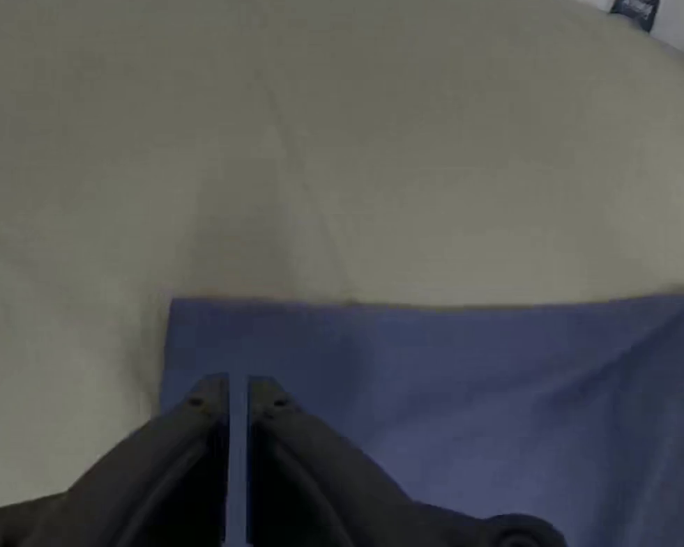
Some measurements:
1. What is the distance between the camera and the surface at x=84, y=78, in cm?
23.9
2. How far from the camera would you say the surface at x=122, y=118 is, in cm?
22.1
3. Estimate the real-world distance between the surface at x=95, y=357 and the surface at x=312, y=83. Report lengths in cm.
23.5
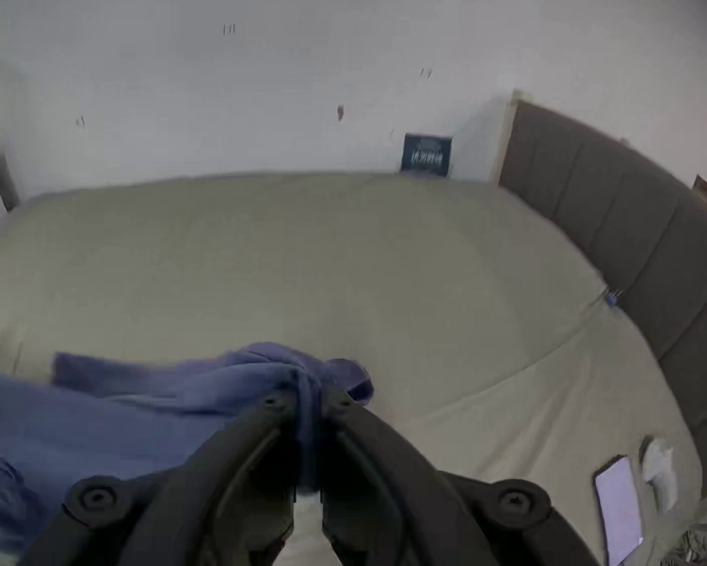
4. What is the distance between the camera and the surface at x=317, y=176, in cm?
88.3
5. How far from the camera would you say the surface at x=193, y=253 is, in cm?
52.3
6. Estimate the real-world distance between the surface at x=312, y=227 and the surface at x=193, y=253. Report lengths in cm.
26.7
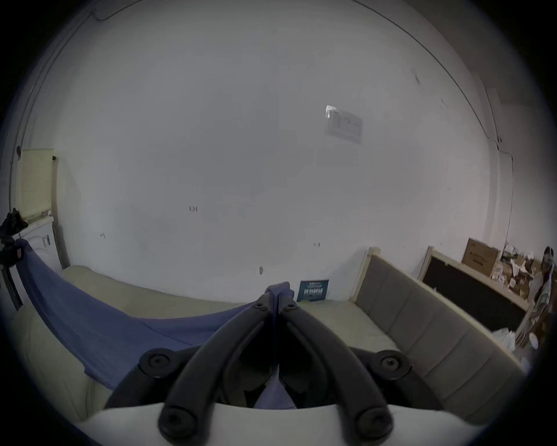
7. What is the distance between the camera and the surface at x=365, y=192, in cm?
80.2
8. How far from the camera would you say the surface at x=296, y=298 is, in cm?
86.4
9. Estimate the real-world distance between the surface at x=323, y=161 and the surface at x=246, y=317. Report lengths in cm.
76.8
